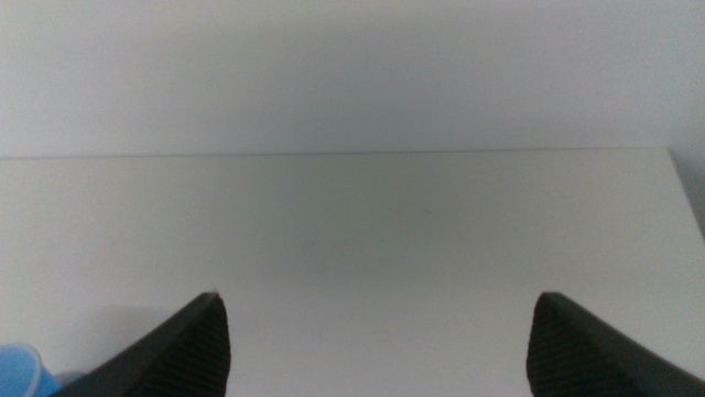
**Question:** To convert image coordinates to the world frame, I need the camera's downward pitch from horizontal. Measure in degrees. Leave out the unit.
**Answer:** 45

